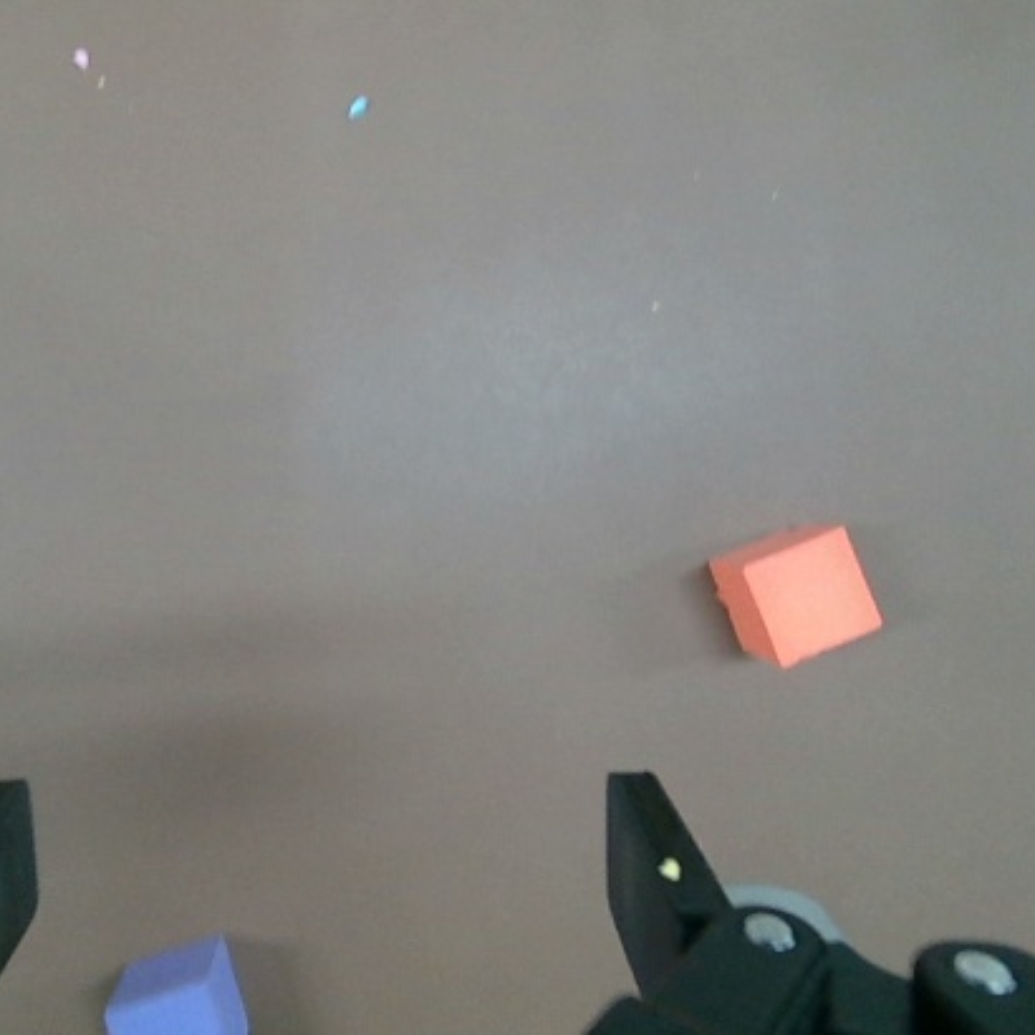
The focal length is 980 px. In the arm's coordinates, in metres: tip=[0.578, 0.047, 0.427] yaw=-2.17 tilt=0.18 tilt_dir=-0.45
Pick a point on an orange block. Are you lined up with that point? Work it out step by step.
Orange block: pixel (798, 599)
Going straight down, the gripper lands at: (382, 574)
Gap right in the picture ~ 0.230 m
Gap up in the picture ~ -0.011 m
Picture right, in the arm's axes = (cos(yaw), sin(yaw)) = (cos(-2.17), sin(-2.17)) = (-0.564, -0.826)
Picture up, in the arm's axes = (-sin(yaw), cos(yaw)) = (0.826, -0.564)
Move = gap right * picture right + gap up * picture up = 0.230 * (-0.564, -0.826) + (-0.011) * (0.826, -0.564) = (-0.139, -0.184) m
Goal = tip + move = (0.578, 0.047) + (-0.139, -0.184) = (0.439, -0.137) m
Length of the move = sqrt((-0.139)**2 + (-0.184)**2) = 0.231 m
Lined up (within 0.02 m)? 0.231 >= 0.02, so no
